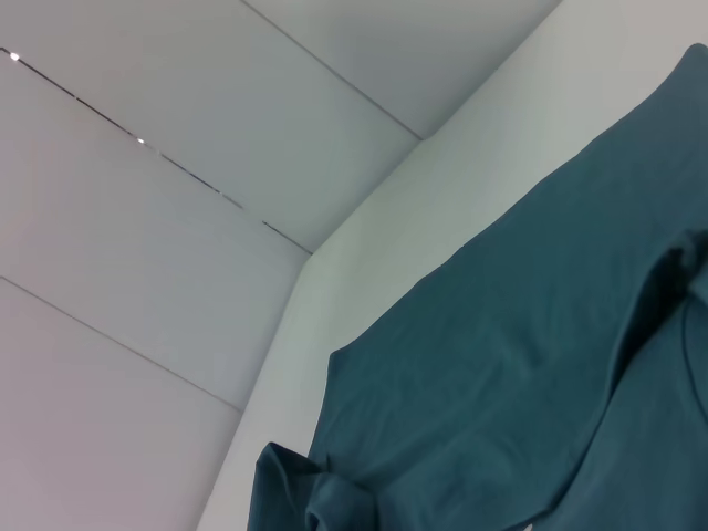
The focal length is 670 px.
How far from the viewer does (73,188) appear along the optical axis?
1.15 metres

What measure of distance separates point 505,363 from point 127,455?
697 mm

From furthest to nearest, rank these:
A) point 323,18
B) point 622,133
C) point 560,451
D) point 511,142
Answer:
1. point 323,18
2. point 511,142
3. point 622,133
4. point 560,451

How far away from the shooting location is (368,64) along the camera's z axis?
1.04m

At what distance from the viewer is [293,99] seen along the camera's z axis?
110.8 cm

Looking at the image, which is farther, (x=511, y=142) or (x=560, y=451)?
(x=511, y=142)

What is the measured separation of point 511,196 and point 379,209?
1.455 feet

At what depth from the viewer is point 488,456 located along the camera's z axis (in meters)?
0.46

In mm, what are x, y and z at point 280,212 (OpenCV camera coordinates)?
(-156, -107, 1291)

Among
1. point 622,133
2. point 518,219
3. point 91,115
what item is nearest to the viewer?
point 622,133

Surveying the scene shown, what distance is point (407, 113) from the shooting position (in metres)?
1.08

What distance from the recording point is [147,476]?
3.281ft

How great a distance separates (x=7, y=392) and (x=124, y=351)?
17.6cm

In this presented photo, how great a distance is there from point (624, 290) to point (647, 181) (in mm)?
98

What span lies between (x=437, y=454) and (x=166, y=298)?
2.468ft

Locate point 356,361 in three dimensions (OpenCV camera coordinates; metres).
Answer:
(-0.005, 0.109, 0.784)

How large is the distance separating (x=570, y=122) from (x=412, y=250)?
0.26 metres

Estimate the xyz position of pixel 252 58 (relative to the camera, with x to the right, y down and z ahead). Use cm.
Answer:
(-17.2, -33.4, 107.2)

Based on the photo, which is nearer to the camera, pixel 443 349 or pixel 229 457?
pixel 443 349

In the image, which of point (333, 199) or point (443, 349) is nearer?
point (443, 349)

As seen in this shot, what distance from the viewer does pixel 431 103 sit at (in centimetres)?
106.4

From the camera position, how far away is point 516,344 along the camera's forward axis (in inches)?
20.16

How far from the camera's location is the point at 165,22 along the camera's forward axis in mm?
1060
